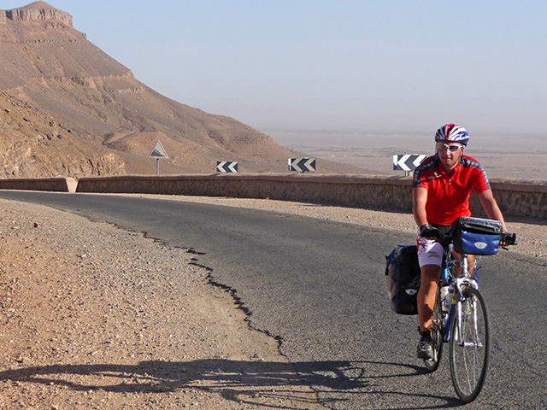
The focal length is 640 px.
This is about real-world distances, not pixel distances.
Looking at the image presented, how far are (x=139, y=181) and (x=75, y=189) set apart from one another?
7426 mm

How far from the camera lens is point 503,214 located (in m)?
15.9

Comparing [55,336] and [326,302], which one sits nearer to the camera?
[55,336]

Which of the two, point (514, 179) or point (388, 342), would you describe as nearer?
point (388, 342)

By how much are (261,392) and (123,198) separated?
1921 centimetres

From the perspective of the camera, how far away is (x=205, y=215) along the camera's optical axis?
16.7 m

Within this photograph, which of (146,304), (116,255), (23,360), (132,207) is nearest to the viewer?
(23,360)

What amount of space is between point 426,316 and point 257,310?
2723 millimetres

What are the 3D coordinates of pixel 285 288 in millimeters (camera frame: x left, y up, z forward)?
(-164, -1104, 8455)

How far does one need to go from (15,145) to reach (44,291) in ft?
184

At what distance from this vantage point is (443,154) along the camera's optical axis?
4944 millimetres

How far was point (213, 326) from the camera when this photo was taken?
672 centimetres

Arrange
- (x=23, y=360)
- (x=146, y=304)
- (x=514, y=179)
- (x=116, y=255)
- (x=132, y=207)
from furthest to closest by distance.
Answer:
(x=132, y=207)
(x=514, y=179)
(x=116, y=255)
(x=146, y=304)
(x=23, y=360)

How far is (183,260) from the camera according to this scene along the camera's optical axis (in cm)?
1052

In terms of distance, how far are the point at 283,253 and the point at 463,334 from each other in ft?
21.3

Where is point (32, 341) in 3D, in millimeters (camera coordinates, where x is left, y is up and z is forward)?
(2334, -1318, 6143)

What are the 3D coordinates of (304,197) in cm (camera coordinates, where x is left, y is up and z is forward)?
(-107, 25, 2186)

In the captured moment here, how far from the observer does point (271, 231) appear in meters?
13.6

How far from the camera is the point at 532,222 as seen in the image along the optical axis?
14.9 metres

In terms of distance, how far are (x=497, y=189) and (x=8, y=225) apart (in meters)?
11.6

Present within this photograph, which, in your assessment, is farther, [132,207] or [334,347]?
[132,207]

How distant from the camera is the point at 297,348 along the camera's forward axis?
5.96m

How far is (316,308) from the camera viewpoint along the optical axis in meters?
7.36
